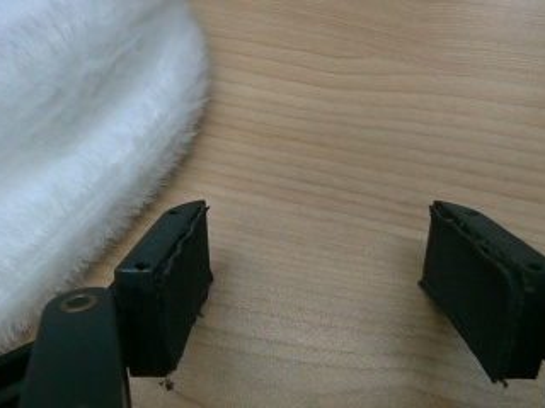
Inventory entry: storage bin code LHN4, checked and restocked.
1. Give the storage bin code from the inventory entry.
LHN4
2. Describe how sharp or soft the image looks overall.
slightly soft and grainy
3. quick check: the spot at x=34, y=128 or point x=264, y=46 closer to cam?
The nearer one is the spot at x=34, y=128.
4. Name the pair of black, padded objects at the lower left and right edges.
gripper jaws
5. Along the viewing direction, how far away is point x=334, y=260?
About 10.8 cm.
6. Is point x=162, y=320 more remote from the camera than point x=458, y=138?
no
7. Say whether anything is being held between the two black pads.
no
